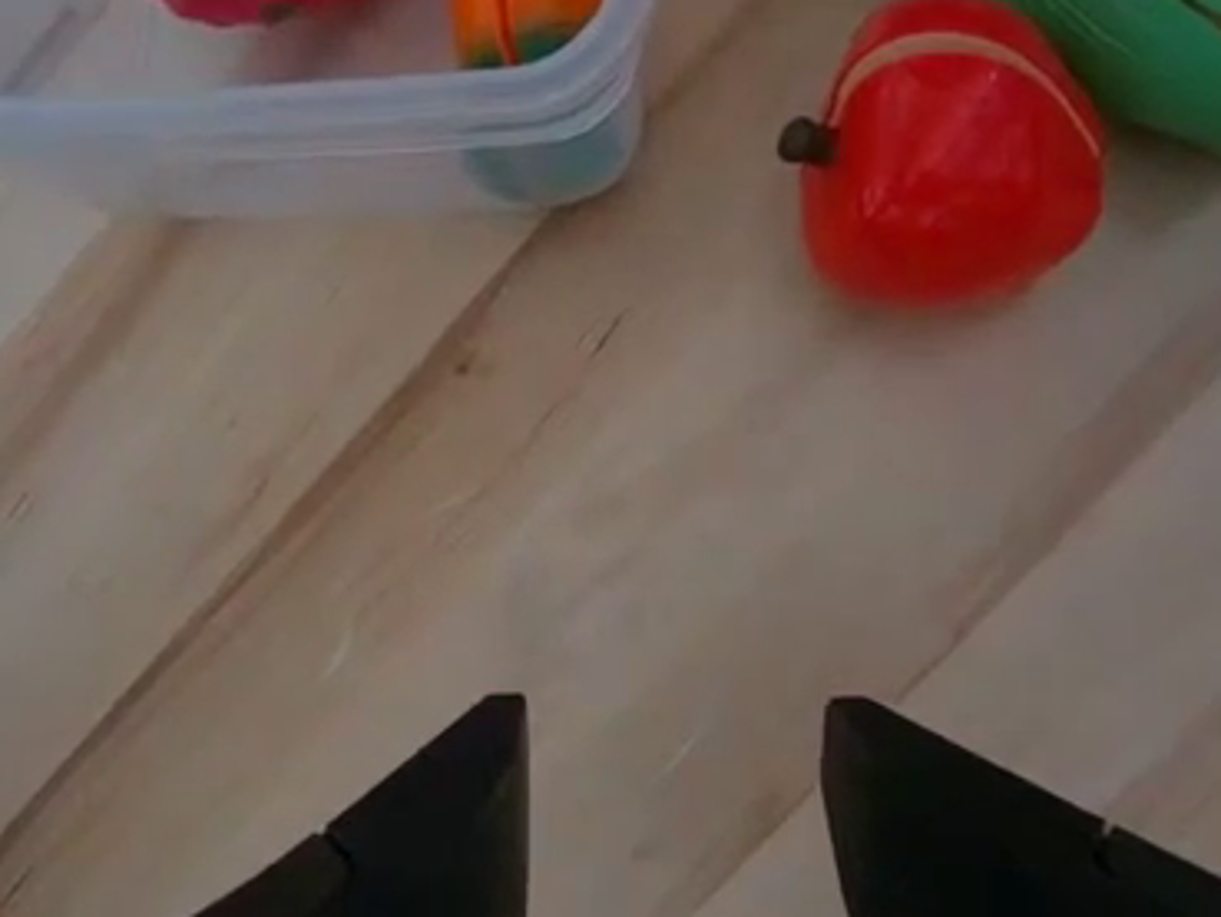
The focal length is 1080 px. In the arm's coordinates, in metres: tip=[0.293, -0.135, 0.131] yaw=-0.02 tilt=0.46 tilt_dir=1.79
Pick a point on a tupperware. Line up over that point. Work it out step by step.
Tupperware: pixel (210, 114)
Going straight down, the gripper lands at: (700, 713)
Gap right in the picture: about -0.084 m
Gap up in the picture: about 0.107 m
Picture right, in the arm's axes = (cos(yaw), sin(yaw)) = (cos(-0.02), sin(-0.02)) = (1.000, -0.020)
Picture up, in the arm's axes = (-sin(yaw), cos(yaw)) = (0.020, 1.000)
Move = gap right * picture right + gap up * picture up = -0.084 * (1.000, -0.020) + 0.107 * (0.020, 1.000) = (-0.082, 0.109) m
Target = tip + move = (0.293, -0.135) + (-0.082, 0.109) = (0.211, -0.026) m
Length of the move = sqrt((-0.082)^2 + 0.109^2) = 0.136 m
Lined up before moving (within 0.02 m)? 0.136 >= 0.02, so no
